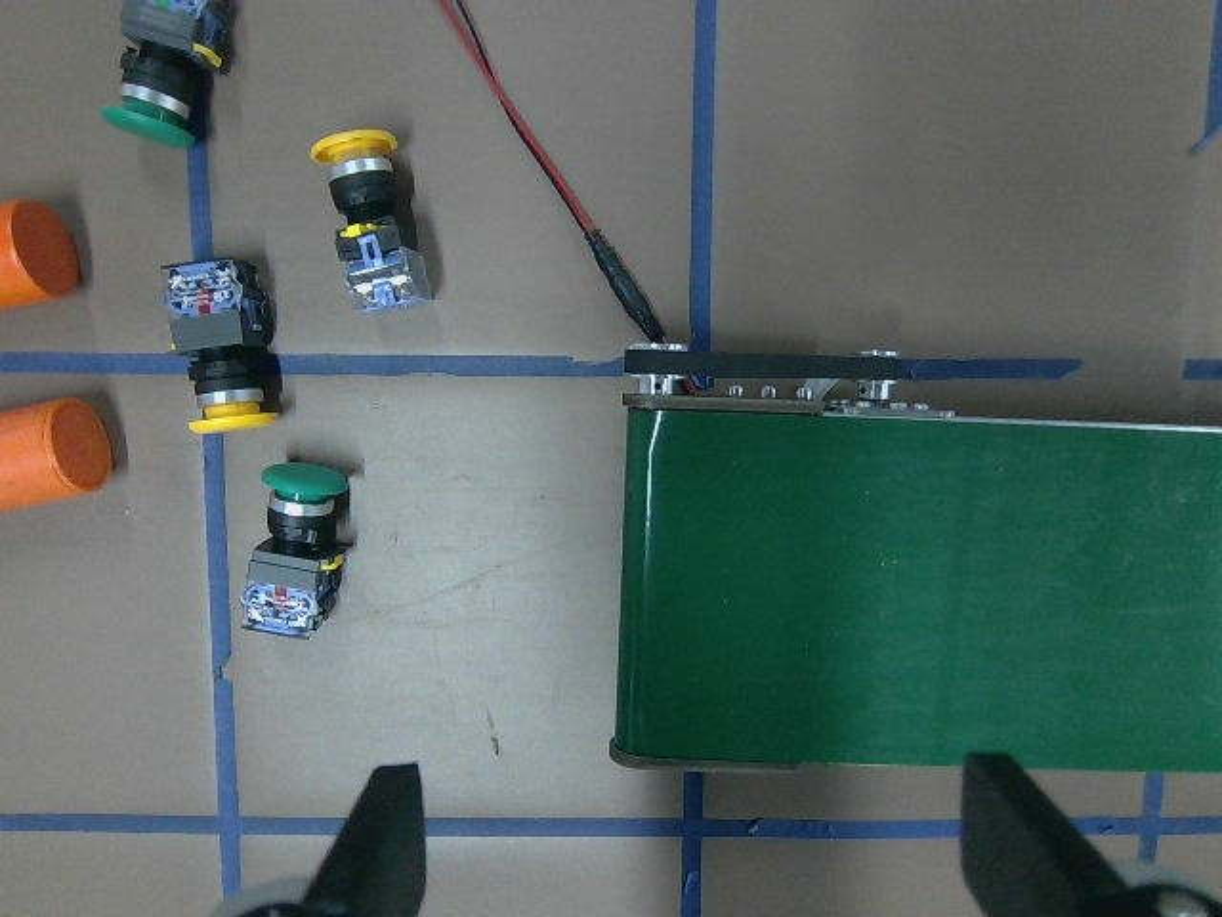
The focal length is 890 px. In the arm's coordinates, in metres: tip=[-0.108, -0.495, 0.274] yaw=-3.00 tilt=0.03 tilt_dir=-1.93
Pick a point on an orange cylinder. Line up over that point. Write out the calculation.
Orange cylinder: pixel (58, 457)
Where the gripper would land: (642, 557)
Gap right in the picture ~ -0.259 m
Gap up in the picture ~ 0.046 m
Picture right, in the arm's axes = (cos(yaw), sin(yaw)) = (cos(-3.00), sin(-3.00)) = (-0.990, -0.141)
Picture up, in the arm's axes = (-sin(yaw), cos(yaw)) = (0.141, -0.990)
Move = gap right * picture right + gap up * picture up = -0.259 * (-0.990, -0.141) + 0.046 * (0.141, -0.990) = (0.263, -0.009) m
New position = tip + move = (-0.108, -0.495) + (0.263, -0.009) = (0.155, -0.504) m
Distance to move = sqrt(0.263**2 + (-0.009)**2) = 0.263 m
Already lined up (within 0.02 m)? 0.263 >= 0.02, so no
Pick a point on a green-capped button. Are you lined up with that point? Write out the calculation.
Green-capped button: pixel (298, 482)
Where the gripper would land: (642, 557)
Gap right in the picture ~ -0.156 m
Gap up in the picture ~ 0.031 m
Picture right, in the arm's axes = (cos(yaw), sin(yaw)) = (cos(-3.00), sin(-3.00)) = (-0.990, -0.141)
Picture up, in the arm's axes = (-sin(yaw), cos(yaw)) = (0.141, -0.990)
Move = gap right * picture right + gap up * picture up = -0.156 * (-0.990, -0.141) + 0.031 * (0.141, -0.990) = (0.159, -0.009) m
New position = tip + move = (-0.108, -0.495) + (0.159, -0.009) = (0.051, -0.504) m
Distance to move = sqrt(0.159**2 + (-0.009)**2) = 0.159 m
Lined up (within 0.02 m)? 0.159 >= 0.02, so no
